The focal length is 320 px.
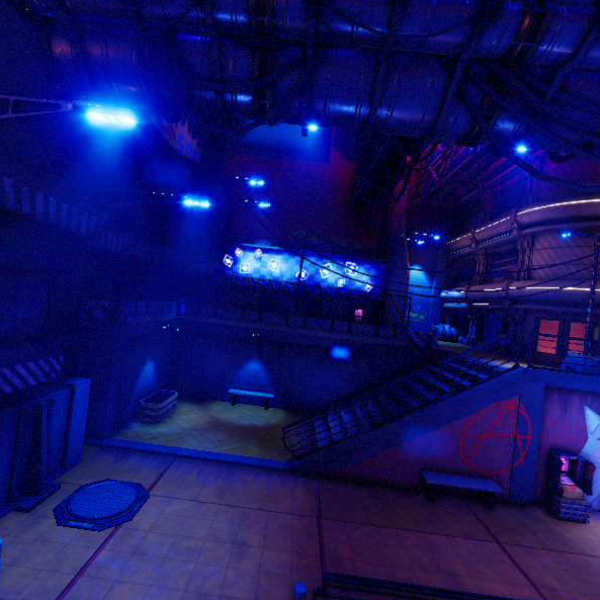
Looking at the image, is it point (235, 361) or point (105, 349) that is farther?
point (235, 361)

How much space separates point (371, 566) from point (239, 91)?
11189 millimetres

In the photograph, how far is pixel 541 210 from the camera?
1923 cm

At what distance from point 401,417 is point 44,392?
443 inches

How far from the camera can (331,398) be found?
703 inches

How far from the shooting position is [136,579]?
642 centimetres

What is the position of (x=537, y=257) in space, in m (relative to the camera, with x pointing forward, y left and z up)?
(20.13, -14.39, 2.57)

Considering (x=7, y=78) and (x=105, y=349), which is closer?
(x=7, y=78)

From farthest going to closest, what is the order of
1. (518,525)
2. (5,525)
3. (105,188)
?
(518,525) → (105,188) → (5,525)

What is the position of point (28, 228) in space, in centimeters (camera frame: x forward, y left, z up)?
(795, 684, 181)

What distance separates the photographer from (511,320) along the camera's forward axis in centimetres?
2115

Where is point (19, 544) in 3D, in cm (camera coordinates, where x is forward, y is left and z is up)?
(682, 610, -532)

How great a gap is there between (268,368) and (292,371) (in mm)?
1355

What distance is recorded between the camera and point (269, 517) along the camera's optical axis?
886 cm

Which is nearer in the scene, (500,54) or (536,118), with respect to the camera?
(500,54)

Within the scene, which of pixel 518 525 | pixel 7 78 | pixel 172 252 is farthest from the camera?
pixel 172 252

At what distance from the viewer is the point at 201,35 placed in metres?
7.05

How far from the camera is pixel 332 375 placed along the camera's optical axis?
1789 centimetres

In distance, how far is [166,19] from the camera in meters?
6.37

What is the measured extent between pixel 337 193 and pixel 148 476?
21918mm

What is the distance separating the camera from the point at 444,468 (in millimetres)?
11448

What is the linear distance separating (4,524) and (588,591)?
45.3ft

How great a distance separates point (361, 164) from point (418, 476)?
19.3m
